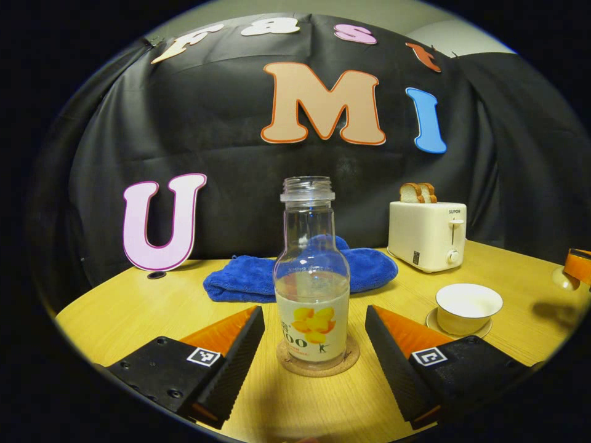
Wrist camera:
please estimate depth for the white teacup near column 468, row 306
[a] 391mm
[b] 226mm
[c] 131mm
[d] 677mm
[c] 131mm
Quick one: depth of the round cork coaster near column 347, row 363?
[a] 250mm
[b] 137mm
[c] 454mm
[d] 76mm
[b] 137mm
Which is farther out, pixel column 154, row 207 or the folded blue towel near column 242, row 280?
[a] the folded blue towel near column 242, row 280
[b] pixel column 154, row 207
[b] pixel column 154, row 207
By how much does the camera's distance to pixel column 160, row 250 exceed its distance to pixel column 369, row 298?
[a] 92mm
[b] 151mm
[b] 151mm
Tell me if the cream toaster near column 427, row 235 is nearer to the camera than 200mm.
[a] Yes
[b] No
[b] No
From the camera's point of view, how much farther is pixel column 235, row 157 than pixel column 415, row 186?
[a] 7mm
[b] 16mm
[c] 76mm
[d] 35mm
[c] 76mm
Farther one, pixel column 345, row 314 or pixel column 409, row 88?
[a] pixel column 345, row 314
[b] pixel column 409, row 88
[b] pixel column 409, row 88
